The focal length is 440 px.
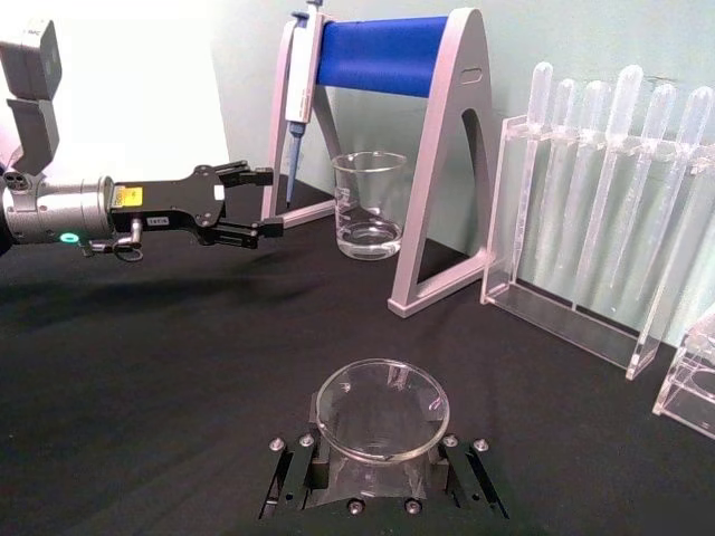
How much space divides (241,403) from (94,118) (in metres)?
0.873

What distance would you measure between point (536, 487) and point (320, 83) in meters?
0.457

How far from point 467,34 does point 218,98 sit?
0.855 metres

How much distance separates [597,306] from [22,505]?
1.610ft

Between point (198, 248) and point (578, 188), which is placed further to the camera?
point (198, 248)

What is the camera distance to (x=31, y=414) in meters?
0.342

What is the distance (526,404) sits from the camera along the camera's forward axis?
1.100 ft

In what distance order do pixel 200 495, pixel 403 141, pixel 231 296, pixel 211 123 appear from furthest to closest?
1. pixel 211 123
2. pixel 403 141
3. pixel 231 296
4. pixel 200 495

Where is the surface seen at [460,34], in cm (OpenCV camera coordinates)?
(8.7, -19.1, 35.6)

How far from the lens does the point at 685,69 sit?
0.324m

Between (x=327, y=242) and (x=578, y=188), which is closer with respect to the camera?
(x=578, y=188)

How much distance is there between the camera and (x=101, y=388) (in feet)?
1.200

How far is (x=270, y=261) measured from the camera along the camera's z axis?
55.6 cm

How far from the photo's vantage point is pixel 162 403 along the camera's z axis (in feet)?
1.141

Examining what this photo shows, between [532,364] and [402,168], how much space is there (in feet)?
0.848

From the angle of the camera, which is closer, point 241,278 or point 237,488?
point 237,488

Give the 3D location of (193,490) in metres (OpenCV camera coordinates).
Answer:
(-0.103, 0.143, 0.280)

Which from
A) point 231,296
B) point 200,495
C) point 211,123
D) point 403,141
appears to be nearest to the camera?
point 200,495

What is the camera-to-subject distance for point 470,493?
0.401 feet

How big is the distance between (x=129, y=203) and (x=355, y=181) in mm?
238

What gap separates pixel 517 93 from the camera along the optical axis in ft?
1.444

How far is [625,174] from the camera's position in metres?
0.370

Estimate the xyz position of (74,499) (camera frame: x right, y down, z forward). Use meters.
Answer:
(-0.178, 0.148, 0.277)
